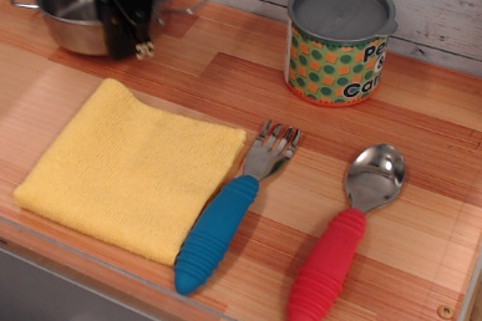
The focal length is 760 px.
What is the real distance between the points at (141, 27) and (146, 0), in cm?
1.8
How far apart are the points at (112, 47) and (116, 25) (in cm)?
2.2
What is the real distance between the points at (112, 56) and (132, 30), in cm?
4.5
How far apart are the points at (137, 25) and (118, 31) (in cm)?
3.5
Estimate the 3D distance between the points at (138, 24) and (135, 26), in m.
0.022
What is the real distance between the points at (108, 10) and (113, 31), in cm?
1.5
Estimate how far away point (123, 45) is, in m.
0.506
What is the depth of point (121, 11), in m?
0.473
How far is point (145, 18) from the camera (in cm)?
44.7
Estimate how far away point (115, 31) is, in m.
0.483
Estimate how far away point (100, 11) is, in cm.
50.6
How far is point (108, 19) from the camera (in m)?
0.475
